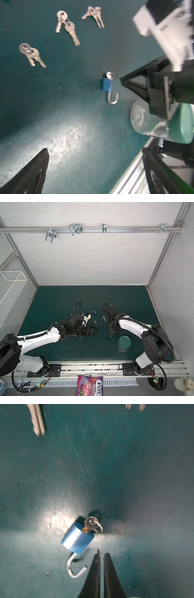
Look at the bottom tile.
The alignment correction needed for the small blue padlock seen at <77, 538> in the end effector's frame is 2.3 centimeters to the left and 0.5 centimeters up.
The camera's distance to the small silver key seen at <90, 524> comes out to 11.0 centimeters.
Relative to the jaws, the side-to-side position of the small silver key seen at <90, 524> is 1.1 centimeters to the left.
